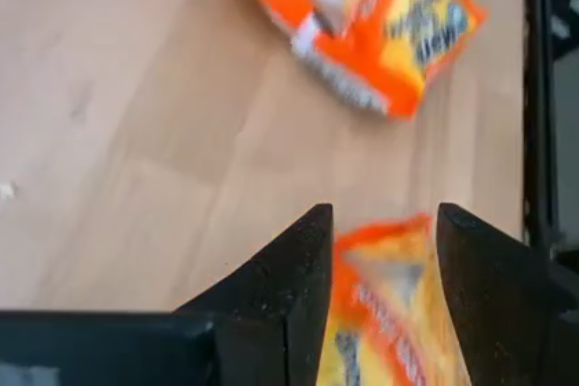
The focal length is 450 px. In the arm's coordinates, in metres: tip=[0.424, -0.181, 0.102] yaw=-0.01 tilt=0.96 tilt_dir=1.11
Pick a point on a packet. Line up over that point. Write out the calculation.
Packet: at (370, 6)
Going straight down, the gripper lands at: (240, 282)
Offset right in the image ≈ 0.037 m
Offset up in the image ≈ 0.132 m
Image right, in the arm's axes = (cos(yaw), sin(yaw)) = (cos(-0.01), sin(-0.01)) = (1.000, -0.010)
Image up, in the arm's axes = (-sin(yaw), cos(yaw)) = (0.010, 1.000)
Move = offset right × image right + offset up × image up = 0.037 × (1.000, -0.010) + 0.132 × (0.010, 1.000) = (0.038, 0.132) m
Target = tip + move = (0.424, -0.181) + (0.038, 0.132) = (0.462, -0.049) m
Distance to move = √(0.038² + 0.132²) = 0.137 m
Lined up to begin with (within 0.02 m)? 0.137 ≥ 0.02, so no
